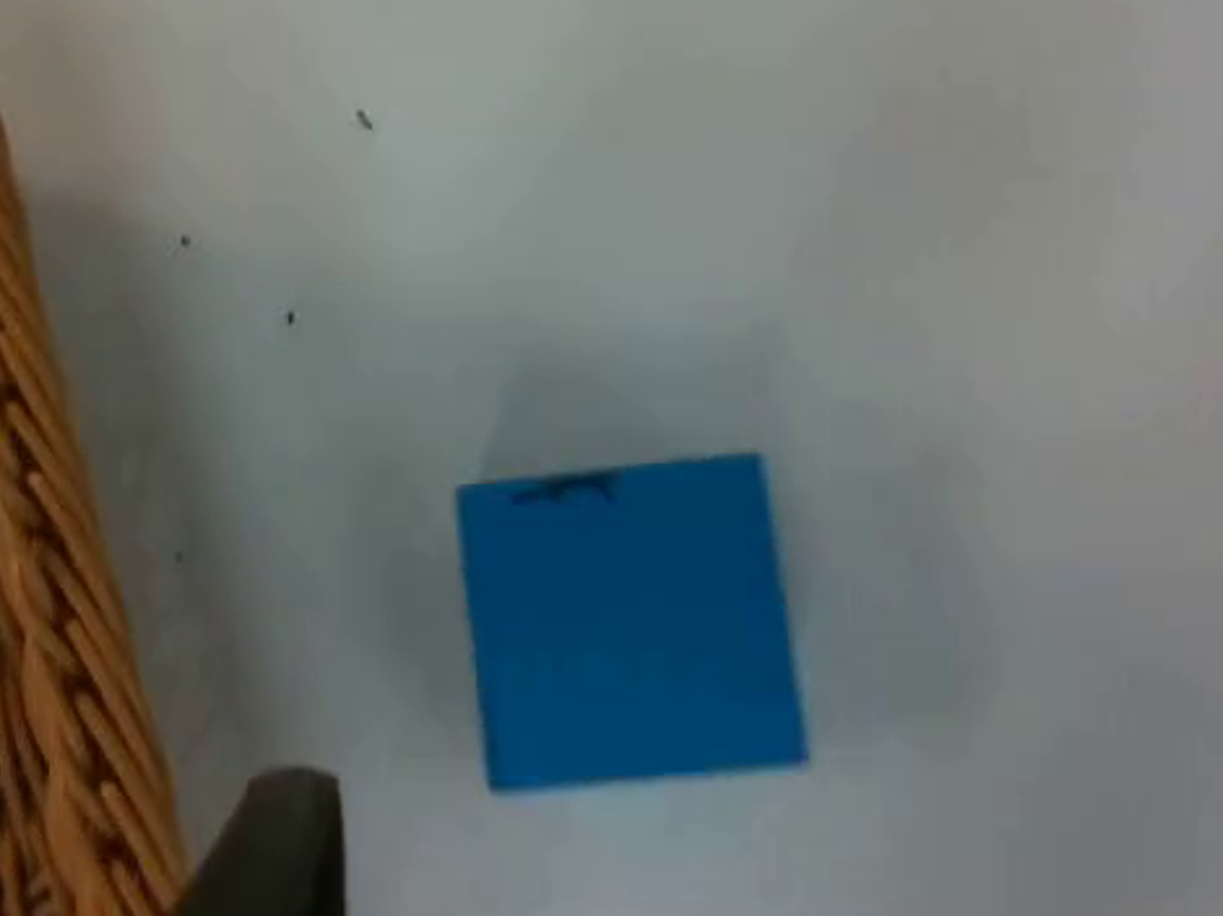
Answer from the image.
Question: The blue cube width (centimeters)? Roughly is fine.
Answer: About 5 centimeters across.

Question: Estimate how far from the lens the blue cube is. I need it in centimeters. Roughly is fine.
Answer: Estimated at 25 centimeters.

